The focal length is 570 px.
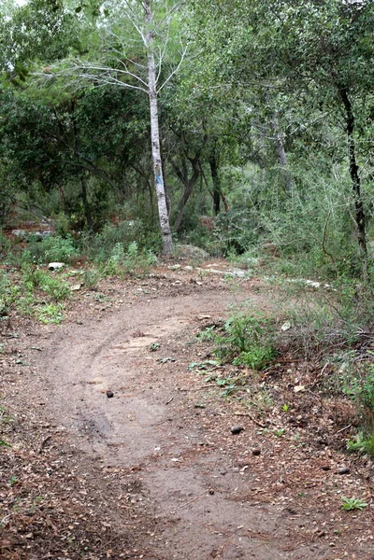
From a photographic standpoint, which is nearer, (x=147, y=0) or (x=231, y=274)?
(x=231, y=274)

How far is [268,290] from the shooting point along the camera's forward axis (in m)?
6.64

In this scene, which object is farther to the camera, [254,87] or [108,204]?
[108,204]

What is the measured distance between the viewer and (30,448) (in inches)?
191

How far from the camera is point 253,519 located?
3855 millimetres

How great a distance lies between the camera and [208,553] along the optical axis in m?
3.50

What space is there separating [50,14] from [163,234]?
7.68 m

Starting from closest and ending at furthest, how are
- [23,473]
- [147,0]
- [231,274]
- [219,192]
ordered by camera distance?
1. [23,473]
2. [231,274]
3. [147,0]
4. [219,192]

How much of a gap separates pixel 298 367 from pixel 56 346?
3.54m

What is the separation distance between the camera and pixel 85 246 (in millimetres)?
14250

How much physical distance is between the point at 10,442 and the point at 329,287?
3.72 meters

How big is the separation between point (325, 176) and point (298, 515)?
4.38 m

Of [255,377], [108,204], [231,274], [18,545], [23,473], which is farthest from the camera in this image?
[108,204]

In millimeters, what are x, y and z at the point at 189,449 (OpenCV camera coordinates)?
(20, 1486, 4973)

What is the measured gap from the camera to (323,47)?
6602 mm

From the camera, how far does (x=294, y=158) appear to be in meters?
8.34

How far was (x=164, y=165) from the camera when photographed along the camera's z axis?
19281mm

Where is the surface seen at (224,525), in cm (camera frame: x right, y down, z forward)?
(25, 164, 379)

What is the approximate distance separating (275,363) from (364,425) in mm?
1675

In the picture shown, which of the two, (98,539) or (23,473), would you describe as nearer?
(98,539)

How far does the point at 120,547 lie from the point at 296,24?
5.78 m

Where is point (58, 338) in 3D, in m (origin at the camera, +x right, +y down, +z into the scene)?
(-1.90, 0.86, 8.38)

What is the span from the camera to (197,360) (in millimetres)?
7148
